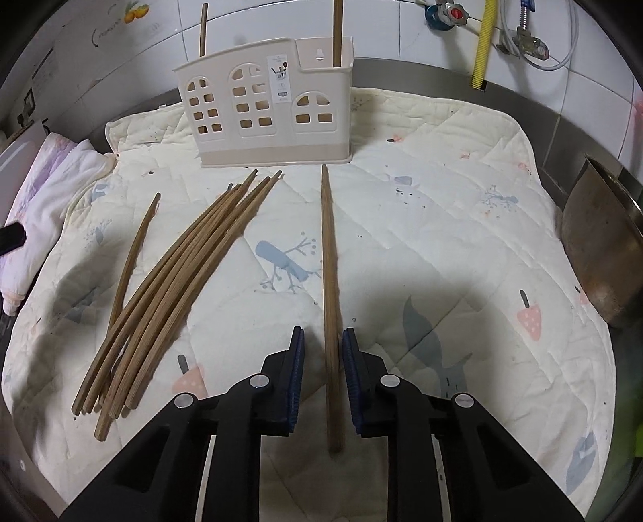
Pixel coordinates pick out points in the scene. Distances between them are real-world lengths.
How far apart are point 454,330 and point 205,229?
0.196 metres

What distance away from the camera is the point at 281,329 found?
13.6cm

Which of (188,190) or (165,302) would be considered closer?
(165,302)

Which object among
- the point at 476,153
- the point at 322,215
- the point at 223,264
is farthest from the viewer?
the point at 476,153

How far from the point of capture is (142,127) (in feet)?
0.963

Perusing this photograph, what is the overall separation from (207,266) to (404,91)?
1.112 ft

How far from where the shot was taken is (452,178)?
22.8 cm

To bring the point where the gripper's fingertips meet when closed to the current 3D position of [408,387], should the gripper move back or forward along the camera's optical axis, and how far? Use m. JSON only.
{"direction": "back", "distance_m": 0.053}

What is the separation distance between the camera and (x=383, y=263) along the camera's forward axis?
16.1cm

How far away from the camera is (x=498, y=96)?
8.97 inches

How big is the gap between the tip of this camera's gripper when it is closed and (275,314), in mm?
33

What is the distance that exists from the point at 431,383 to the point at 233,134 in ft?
0.945

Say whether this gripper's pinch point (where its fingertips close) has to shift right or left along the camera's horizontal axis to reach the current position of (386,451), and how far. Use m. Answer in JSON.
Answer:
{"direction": "right", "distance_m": 0.029}

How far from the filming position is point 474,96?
0.796ft

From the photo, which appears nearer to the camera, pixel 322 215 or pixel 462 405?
pixel 462 405

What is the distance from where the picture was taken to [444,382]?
4.27 inches

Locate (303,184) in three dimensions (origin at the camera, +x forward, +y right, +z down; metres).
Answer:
(0.226, -0.016, -0.085)

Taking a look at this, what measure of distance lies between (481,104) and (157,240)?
0.458 meters

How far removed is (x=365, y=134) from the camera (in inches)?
11.59

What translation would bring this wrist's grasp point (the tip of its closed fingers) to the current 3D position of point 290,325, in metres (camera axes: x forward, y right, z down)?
(0.008, -0.018, -0.007)

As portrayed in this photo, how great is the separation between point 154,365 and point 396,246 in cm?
18.1

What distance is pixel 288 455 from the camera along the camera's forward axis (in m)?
0.093

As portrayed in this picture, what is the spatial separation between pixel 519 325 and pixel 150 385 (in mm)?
236

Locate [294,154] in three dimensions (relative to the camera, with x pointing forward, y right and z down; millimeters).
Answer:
(244, -28, -128)

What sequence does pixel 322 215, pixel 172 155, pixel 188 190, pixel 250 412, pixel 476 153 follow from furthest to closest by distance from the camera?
pixel 172 155 → pixel 476 153 → pixel 188 190 → pixel 322 215 → pixel 250 412

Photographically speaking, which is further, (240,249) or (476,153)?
(476,153)

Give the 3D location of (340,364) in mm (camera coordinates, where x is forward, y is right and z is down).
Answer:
(120, 10, 47)
